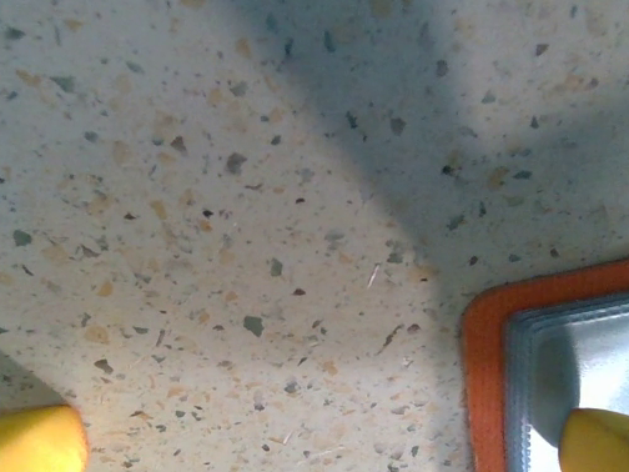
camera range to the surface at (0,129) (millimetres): 67
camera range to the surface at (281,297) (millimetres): 82
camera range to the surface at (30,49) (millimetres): 63
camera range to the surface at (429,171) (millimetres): 75
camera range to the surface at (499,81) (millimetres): 70
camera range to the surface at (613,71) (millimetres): 71
